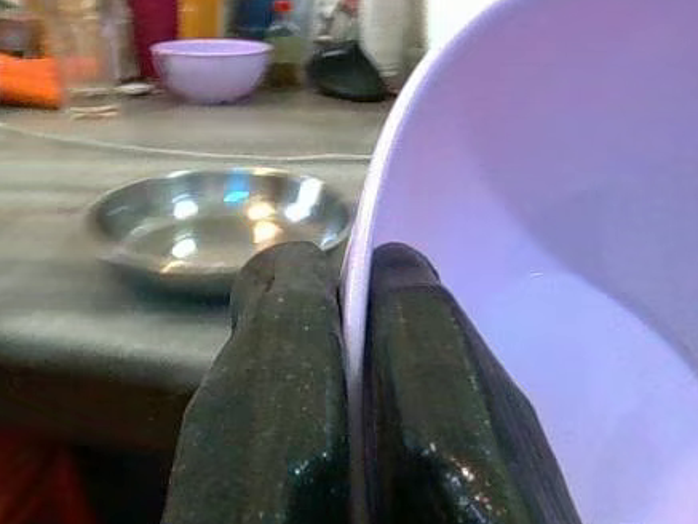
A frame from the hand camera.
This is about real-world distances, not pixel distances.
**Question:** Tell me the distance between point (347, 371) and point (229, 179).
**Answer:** about 34.5 centimetres

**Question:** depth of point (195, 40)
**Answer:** about 80.0 centimetres

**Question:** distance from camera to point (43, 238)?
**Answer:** about 37.4 centimetres

